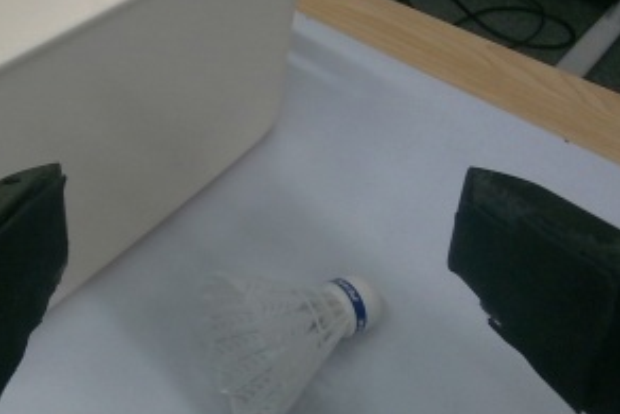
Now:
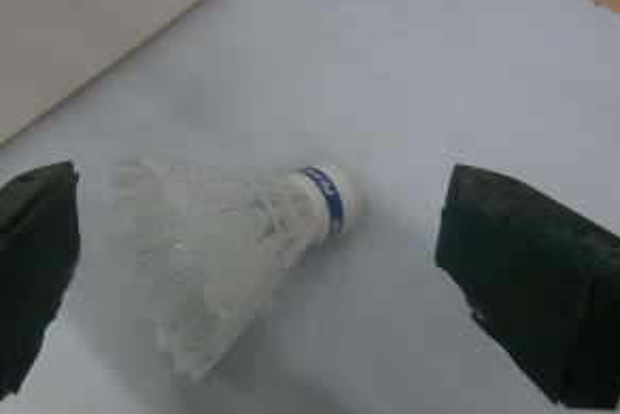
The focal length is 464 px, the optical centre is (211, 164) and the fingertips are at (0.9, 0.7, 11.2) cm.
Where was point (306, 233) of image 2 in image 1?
[339, 329]
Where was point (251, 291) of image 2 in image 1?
[301, 373]
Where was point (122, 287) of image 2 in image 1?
[202, 368]
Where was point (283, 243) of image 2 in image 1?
[323, 336]
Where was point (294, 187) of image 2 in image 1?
[329, 295]
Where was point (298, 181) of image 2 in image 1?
[332, 290]
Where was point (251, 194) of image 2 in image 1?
[299, 301]
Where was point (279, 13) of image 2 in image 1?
[315, 155]
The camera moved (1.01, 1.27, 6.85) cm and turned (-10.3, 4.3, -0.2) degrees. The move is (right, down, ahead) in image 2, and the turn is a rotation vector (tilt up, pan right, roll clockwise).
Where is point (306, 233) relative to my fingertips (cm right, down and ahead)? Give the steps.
In image 1: (339, 329)
Lens distortion: small
With the camera's turn undone = (339, 329) rotated by (10.3, -4.3, 0.2) degrees = (297, 238)
Parallax in x = 297 - 306 = -9 px, too small to triangulate
Depth by eye ~ 14.3 cm
Right of the camera = (x - centre x) * depth / focal length = (306 - 211) * 14.3 / 464 = 2.9 cm
Down from the camera = (y - centre y) * depth / focal length = (233 - 164) * 14.3 / 464 = 2.1 cm
Offset = (right, down, depth) - fingertips = (2.9, 2.1, 14.3) - (0.9, 0.7, 11.2) = (2.0, 1.4, 3.1) cm
Between the fingers? no
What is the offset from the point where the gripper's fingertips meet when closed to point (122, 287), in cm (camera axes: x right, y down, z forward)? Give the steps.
In image 1: (202, 368)
Lens distortion: small
With the camera's turn undone = (202, 368) rotated by (10.3, -4.3, 0.2) degrees = (168, 275)
Parallax in x = 168 - 122 = 46 px
Pixels from centre = 168 - 211 = -43 px
Depth = (focal length * move right - pixels from centre * move ahead) / parallax = (464 * 1.01 - (-43) * 6.85) / 46 = (468.64 - (-294.55)) / 46 = 763.19 / 46 = 16.6 cm
Right of the camera = (x - centre x) * depth / focal length = (122 - 211) * 16.6 / 464 = -3.2 cm
Down from the camera = (y - centre y) * depth / focal length = (287 - 164) * 16.6 / 464 = 4.4 cm
Offset = (right, down, depth) - fingertips = (-3.2, 4.4, 16.6) - (0.9, 0.7, 11.2) = (-4.1, 3.7, 5.4) cm
Between the fingers? no
